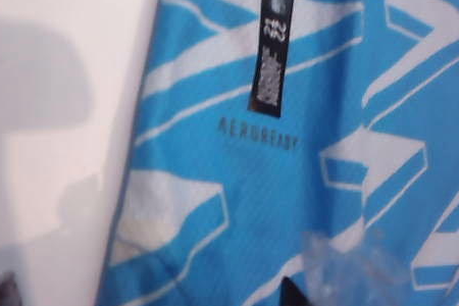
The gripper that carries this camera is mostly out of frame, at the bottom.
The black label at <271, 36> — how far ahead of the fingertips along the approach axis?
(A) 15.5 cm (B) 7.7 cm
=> B
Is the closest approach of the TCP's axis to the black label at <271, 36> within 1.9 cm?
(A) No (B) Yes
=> A
